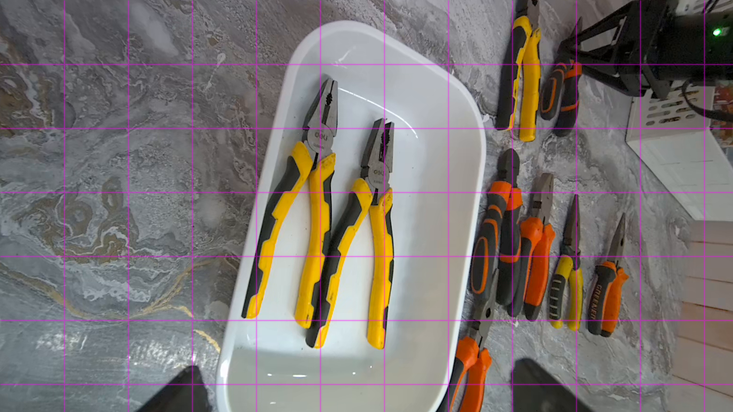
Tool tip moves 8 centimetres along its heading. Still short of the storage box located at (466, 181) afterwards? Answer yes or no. yes
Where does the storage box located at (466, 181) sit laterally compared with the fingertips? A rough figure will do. right: 9 centimetres
